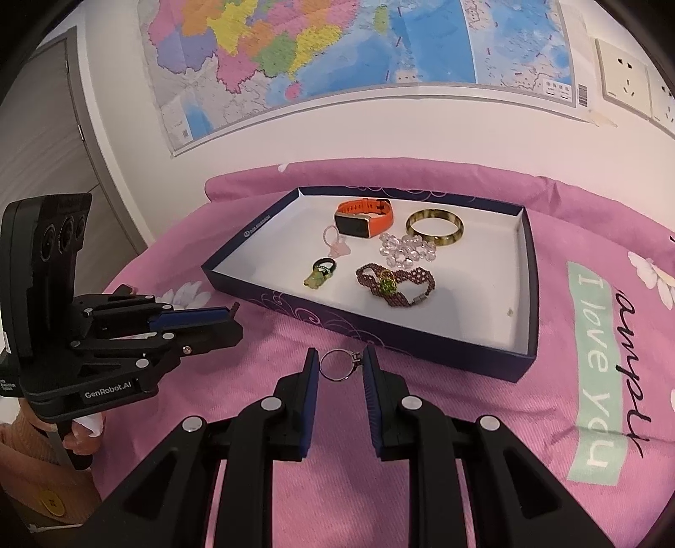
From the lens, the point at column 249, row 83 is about 0.335 metres away.
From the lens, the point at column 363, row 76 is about 0.264 metres away.
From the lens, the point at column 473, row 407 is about 0.126 metres away.
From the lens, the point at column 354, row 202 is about 0.301 metres away.
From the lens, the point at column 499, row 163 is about 0.261 metres away.
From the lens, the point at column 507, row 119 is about 0.214 metres away.
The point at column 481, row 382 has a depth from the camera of 0.136 metres.
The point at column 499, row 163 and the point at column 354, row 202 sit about 0.205 metres from each other.
